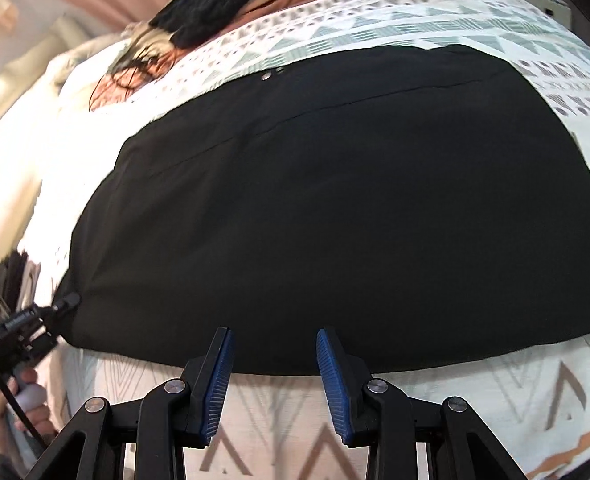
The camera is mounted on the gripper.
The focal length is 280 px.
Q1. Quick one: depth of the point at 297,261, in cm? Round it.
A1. Close to 19 centimeters.

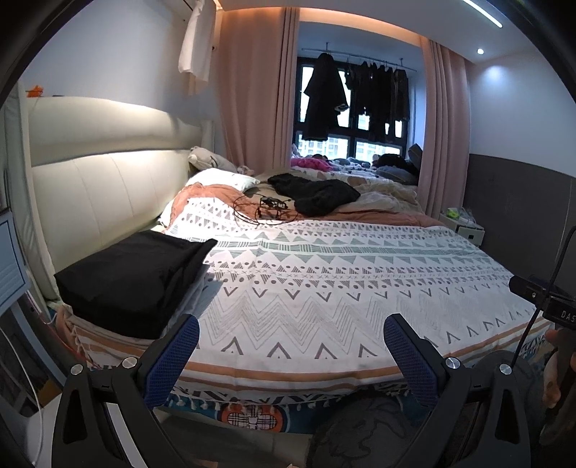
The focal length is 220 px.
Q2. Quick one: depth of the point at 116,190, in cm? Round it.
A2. Close to 71 centimeters.

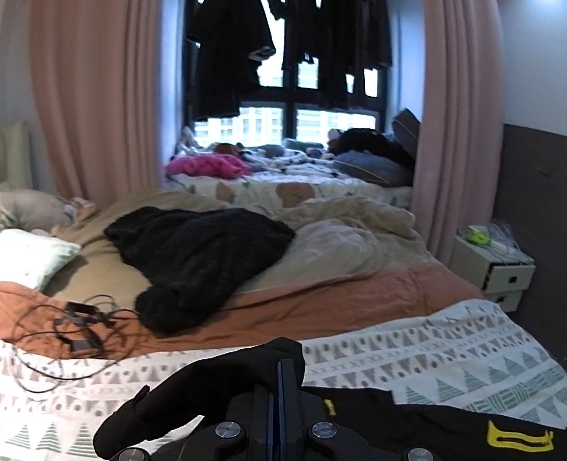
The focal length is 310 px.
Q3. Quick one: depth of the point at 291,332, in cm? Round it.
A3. Close to 71 centimeters.

